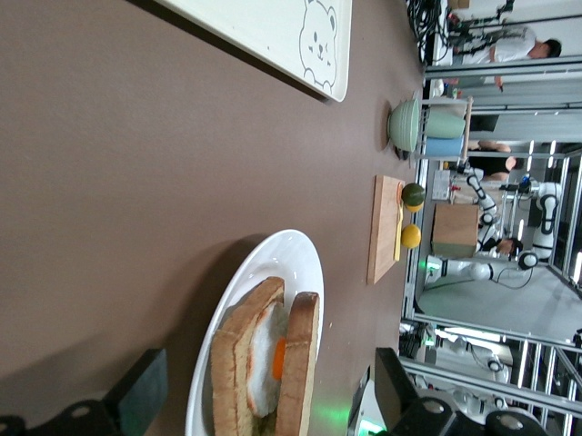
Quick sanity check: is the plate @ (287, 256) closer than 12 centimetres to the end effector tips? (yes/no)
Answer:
No.
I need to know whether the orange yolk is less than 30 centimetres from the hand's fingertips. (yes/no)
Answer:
Yes.
